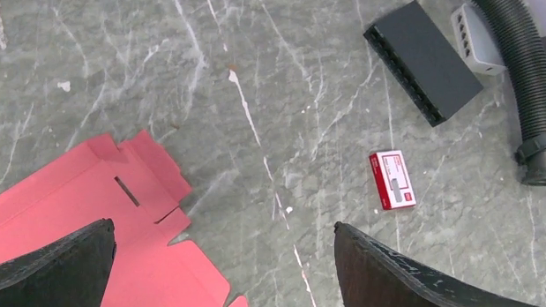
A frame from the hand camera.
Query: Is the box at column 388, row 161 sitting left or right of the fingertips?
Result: Right.
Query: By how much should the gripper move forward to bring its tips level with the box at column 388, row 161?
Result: Around 8.9 in.
